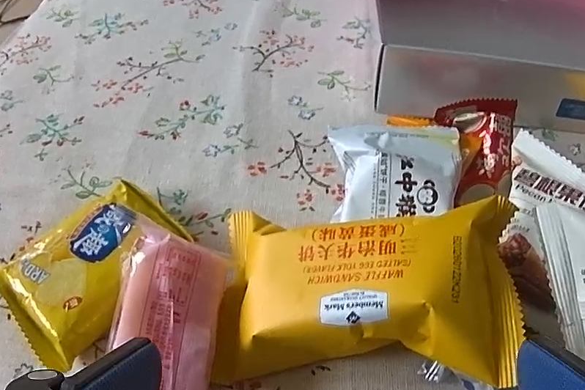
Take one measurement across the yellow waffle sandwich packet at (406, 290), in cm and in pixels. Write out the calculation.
Actual size ≈ 10.7 cm
Endpoints: (231, 288), (514, 292)
Size in the image = sqrt((514 - 231)^2 + (292 - 288)^2) = 283 px
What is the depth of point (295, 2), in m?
0.415
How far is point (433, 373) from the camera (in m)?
0.210
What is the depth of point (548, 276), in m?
0.194
